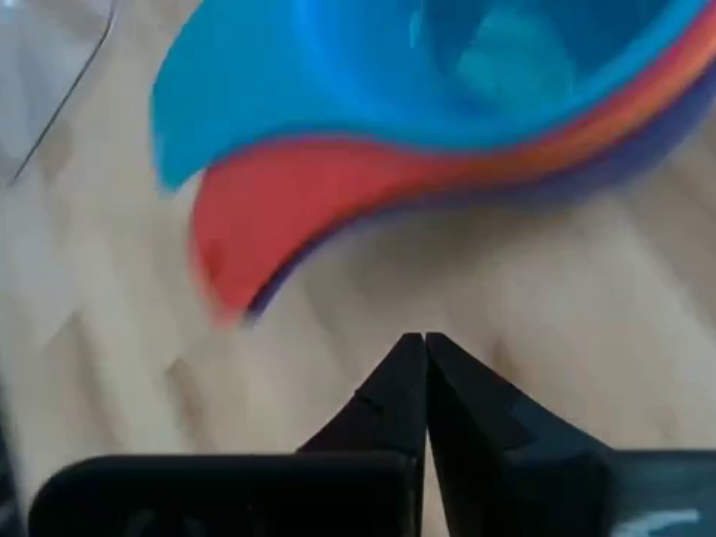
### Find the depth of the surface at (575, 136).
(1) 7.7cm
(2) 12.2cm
1

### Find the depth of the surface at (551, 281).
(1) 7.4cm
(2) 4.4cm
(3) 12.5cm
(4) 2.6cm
3

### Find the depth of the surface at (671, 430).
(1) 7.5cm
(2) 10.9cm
2

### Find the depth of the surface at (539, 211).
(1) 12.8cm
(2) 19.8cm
1

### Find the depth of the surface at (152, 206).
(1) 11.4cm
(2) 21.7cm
2

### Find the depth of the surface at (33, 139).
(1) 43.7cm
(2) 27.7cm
2

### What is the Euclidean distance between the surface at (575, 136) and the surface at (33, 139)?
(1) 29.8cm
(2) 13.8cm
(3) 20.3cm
1

